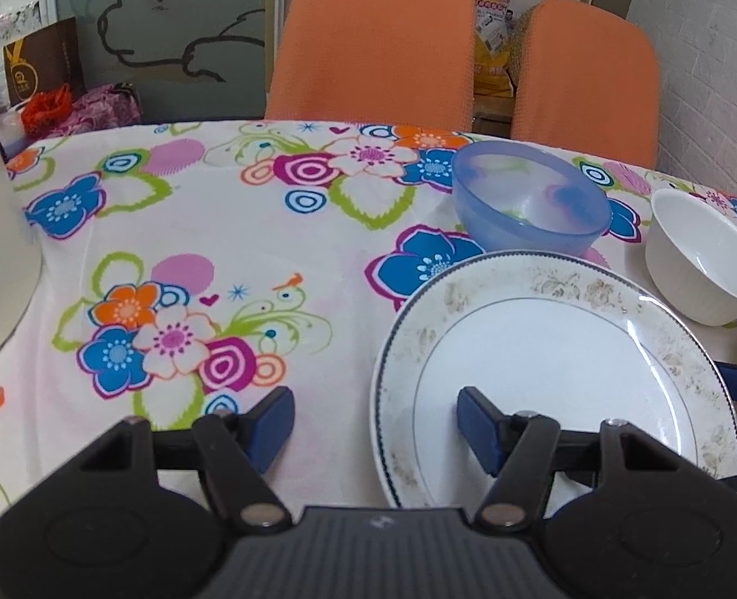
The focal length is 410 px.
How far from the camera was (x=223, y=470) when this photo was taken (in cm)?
7.3

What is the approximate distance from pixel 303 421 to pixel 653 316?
0.177m

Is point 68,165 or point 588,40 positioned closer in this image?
point 68,165

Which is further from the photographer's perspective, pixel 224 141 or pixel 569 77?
pixel 569 77

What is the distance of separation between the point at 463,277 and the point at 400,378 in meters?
0.055

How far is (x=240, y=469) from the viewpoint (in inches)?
2.91

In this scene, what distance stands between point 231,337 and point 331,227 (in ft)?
0.297

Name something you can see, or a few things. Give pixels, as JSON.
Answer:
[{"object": "translucent blue bowl", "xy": [530, 204]}, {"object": "white bowl", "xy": [708, 270]}]

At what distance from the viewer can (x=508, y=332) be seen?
179 millimetres

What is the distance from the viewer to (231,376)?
16.4cm

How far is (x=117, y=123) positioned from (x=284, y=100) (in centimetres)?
67.8

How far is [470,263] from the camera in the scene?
0.585ft

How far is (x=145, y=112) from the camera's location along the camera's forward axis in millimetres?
1159

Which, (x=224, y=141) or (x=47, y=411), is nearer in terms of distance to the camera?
(x=47, y=411)

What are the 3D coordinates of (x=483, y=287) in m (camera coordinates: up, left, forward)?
(0.006, -0.052, 0.183)

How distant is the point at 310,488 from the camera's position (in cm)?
13.7

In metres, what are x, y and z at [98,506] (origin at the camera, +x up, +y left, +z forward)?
(-0.036, 0.047, 0.053)

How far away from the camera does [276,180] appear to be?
26.2 cm
